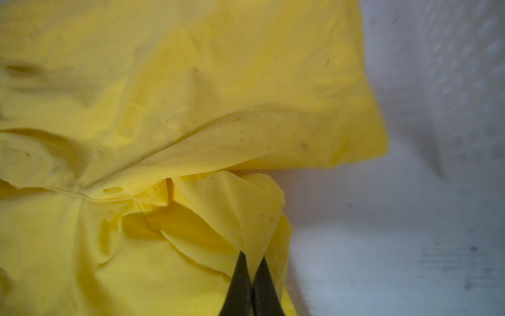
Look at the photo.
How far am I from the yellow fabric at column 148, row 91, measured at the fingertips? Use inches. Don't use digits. Seven inches.
